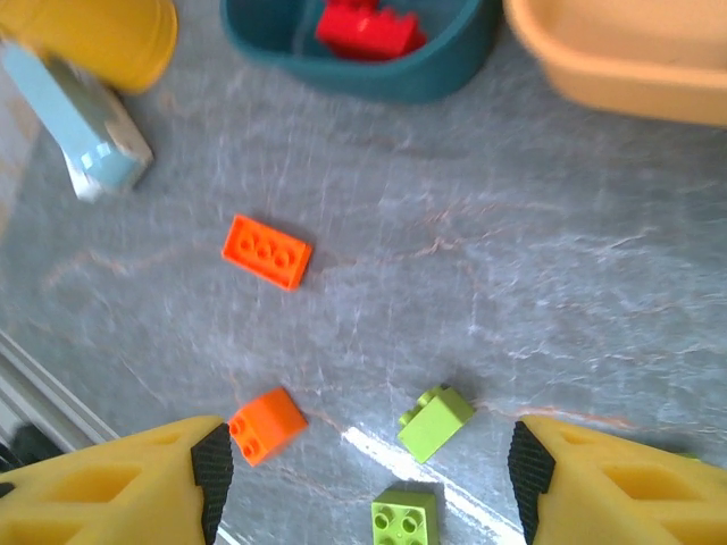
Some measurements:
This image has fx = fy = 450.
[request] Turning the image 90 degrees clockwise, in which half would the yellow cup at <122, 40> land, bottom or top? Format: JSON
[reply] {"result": "top"}
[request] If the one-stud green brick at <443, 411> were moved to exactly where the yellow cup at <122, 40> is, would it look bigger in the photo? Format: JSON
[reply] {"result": "no"}
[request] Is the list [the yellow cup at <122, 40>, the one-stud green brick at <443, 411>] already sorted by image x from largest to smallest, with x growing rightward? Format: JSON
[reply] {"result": "no"}
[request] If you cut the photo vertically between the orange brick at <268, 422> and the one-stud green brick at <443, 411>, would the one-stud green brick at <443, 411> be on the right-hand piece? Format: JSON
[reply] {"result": "yes"}
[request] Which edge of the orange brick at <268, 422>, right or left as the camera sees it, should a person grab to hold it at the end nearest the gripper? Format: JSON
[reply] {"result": "right"}
